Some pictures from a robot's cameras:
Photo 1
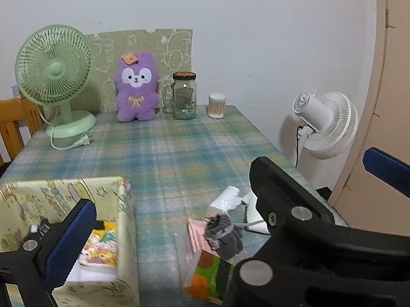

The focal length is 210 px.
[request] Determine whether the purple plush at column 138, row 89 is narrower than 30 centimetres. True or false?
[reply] True
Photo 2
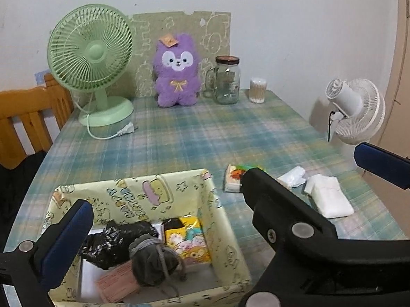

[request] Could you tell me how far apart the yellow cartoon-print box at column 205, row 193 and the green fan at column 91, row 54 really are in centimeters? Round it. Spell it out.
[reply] Thirty-eight centimetres
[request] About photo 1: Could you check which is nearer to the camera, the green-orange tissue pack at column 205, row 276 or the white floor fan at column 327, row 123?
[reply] The green-orange tissue pack
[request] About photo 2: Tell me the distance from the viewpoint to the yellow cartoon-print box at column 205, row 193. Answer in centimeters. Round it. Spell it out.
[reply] Twenty-five centimetres
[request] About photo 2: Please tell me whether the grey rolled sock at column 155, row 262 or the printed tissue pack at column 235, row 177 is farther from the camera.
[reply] The printed tissue pack
